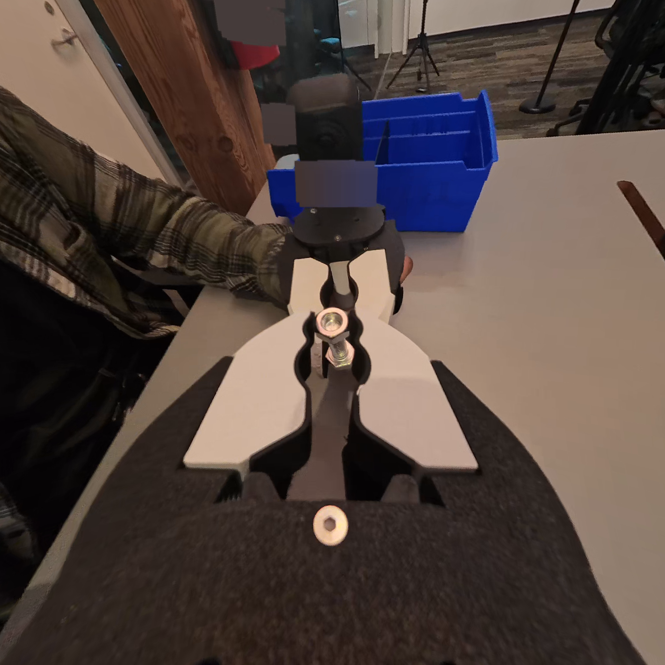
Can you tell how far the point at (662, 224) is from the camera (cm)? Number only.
35.6
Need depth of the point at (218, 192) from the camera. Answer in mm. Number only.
753
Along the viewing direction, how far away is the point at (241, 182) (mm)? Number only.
712
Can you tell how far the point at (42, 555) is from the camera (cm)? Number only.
33.9
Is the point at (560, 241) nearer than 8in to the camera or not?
no
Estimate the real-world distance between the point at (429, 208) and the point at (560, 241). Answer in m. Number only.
0.175
